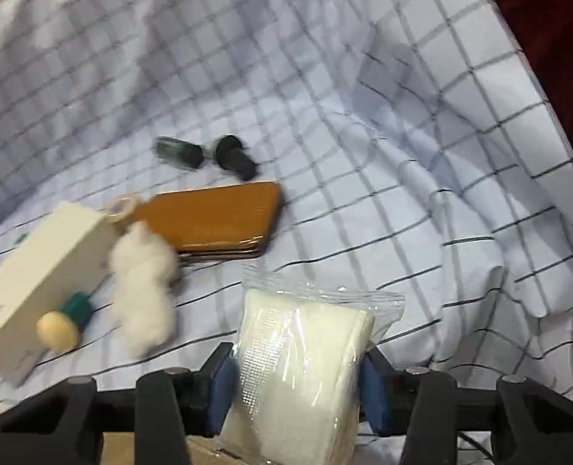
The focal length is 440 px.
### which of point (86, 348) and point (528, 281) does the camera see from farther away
Looks like point (86, 348).

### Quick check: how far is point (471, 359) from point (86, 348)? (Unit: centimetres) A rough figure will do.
The distance is about 31 cm.

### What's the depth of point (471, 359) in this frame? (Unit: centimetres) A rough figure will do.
31 cm.

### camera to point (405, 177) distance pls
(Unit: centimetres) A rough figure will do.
Estimated at 33 cm.

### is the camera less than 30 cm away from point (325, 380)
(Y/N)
Y.

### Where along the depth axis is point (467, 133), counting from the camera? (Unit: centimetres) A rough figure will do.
Roughly 32 cm from the viewpoint.

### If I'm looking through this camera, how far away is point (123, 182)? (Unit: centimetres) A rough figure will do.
I'd estimate 52 cm.

